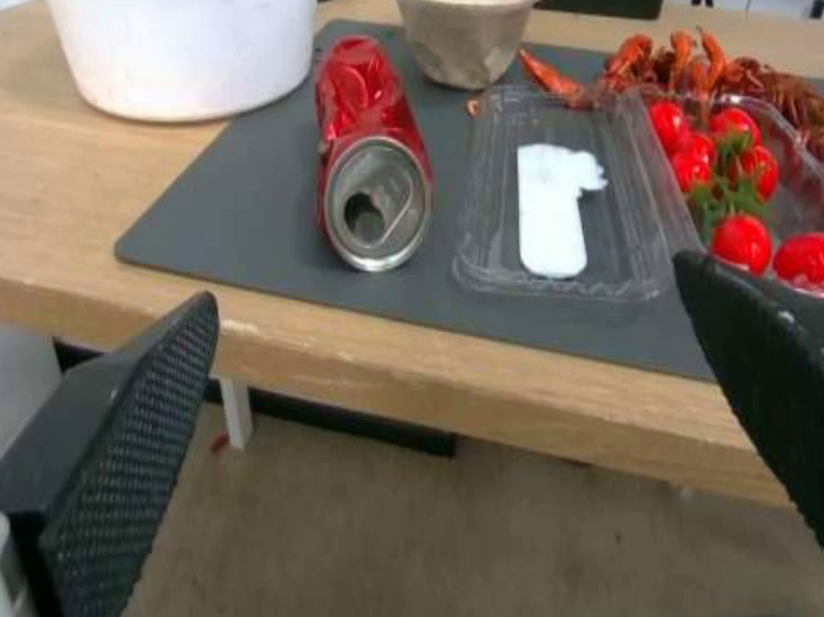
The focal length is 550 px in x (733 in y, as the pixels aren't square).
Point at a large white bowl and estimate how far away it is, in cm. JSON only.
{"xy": [183, 8], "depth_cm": 36.1}
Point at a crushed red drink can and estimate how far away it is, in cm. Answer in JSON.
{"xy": [375, 187], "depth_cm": 27.2}
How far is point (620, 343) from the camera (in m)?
0.249
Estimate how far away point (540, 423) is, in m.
0.230
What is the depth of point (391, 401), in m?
0.243
